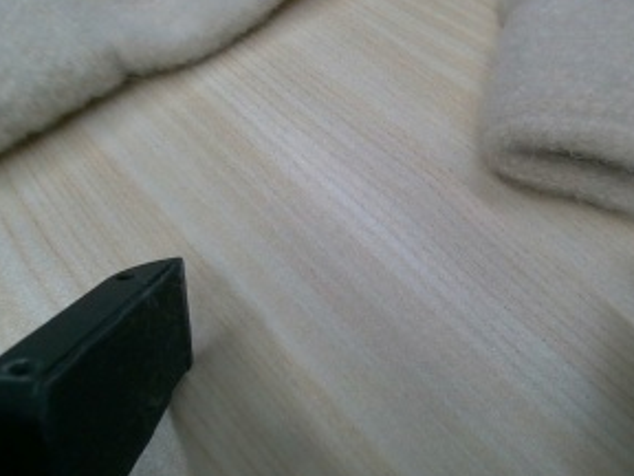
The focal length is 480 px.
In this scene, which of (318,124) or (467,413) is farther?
(318,124)

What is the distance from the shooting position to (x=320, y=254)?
10.9 cm

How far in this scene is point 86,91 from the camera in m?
0.135

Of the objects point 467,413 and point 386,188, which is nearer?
point 467,413

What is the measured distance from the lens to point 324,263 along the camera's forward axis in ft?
0.352

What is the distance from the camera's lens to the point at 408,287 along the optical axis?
0.336 ft

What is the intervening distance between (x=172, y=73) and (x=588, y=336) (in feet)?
0.412

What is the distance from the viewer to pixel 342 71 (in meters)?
0.134

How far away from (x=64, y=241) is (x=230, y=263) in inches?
1.56

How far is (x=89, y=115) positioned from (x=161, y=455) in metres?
0.090

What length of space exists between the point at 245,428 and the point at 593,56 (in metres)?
0.107

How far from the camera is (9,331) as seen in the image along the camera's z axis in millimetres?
108

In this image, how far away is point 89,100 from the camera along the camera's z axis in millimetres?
137

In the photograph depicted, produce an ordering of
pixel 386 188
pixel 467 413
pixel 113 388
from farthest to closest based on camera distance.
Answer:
pixel 386 188
pixel 467 413
pixel 113 388

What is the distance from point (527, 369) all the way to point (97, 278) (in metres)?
0.094

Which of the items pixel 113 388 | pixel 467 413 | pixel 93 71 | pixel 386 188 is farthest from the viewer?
pixel 93 71

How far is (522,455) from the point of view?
3.34 inches

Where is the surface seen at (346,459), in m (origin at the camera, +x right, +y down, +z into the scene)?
(0.006, 0.041, 0.088)

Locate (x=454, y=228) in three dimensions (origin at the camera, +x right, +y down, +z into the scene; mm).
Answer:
(32, -2, 108)

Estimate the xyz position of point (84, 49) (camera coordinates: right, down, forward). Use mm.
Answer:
(-61, -50, 134)

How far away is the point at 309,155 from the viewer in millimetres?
122
